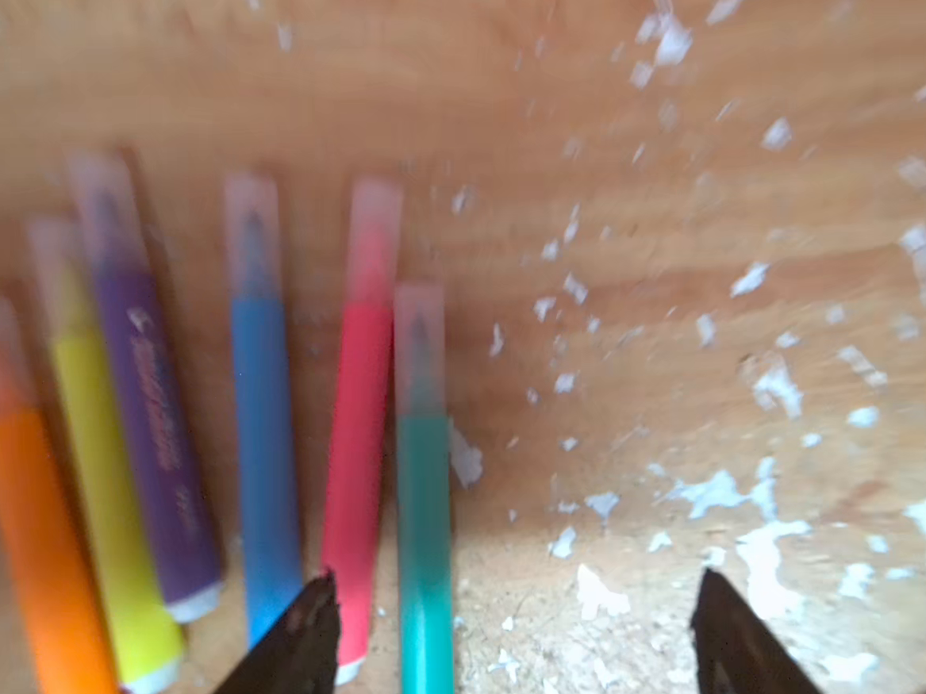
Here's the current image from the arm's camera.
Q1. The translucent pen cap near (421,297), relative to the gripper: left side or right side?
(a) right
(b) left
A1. (b)

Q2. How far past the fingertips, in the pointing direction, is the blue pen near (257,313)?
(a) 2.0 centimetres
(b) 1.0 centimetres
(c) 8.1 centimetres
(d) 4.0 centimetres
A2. (c)

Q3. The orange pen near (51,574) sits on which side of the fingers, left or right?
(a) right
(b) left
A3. (b)

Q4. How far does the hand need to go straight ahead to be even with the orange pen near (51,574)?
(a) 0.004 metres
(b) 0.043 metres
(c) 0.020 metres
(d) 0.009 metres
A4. (b)

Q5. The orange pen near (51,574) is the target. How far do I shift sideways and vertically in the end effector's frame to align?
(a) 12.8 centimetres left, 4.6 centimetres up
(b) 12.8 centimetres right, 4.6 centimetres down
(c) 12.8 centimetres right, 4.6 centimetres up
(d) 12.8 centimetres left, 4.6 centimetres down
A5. (d)

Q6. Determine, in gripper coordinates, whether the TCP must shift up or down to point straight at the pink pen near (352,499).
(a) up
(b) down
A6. (b)

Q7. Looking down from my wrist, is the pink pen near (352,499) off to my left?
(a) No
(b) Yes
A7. (b)

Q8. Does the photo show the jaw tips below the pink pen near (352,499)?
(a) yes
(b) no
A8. (a)

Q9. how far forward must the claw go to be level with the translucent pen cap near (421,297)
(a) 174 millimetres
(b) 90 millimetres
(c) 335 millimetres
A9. (b)

